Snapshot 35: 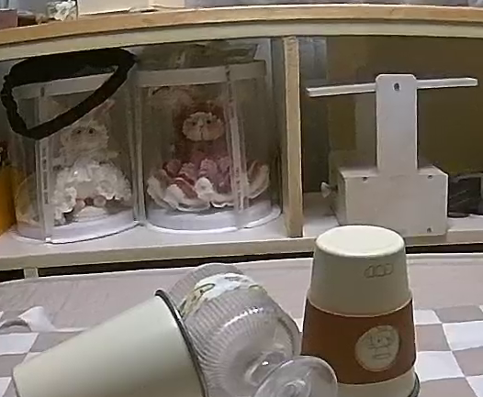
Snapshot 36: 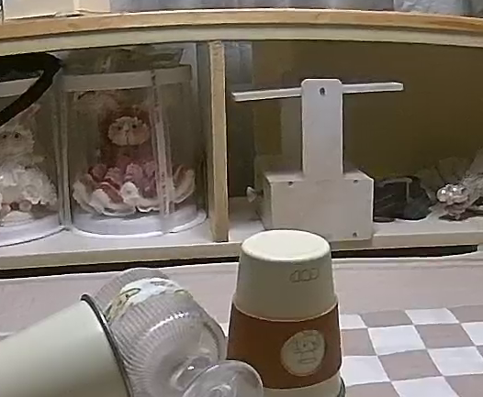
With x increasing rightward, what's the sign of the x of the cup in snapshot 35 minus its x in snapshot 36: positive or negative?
positive

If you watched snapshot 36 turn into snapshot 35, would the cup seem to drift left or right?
right

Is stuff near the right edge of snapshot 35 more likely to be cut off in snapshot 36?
no

